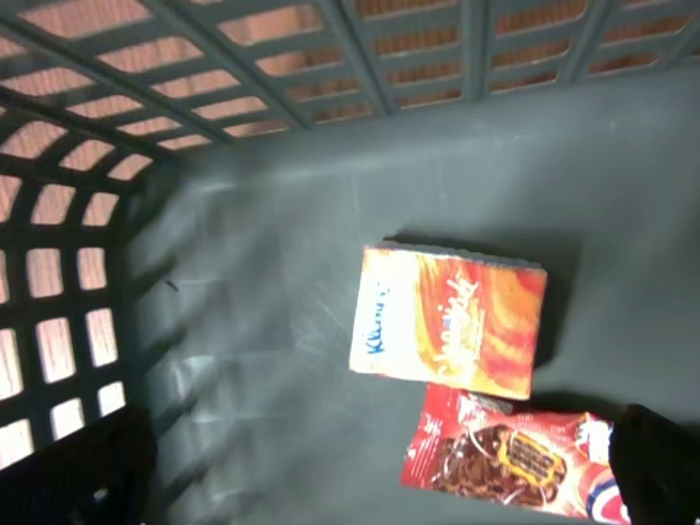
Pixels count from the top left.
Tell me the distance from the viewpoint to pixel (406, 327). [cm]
19.0

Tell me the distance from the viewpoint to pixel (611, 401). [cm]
19.8

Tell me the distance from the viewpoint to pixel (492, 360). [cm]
18.2

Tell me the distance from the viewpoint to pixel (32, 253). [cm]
19.6

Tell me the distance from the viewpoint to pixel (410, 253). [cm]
18.9

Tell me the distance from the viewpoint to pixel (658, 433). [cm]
7.7

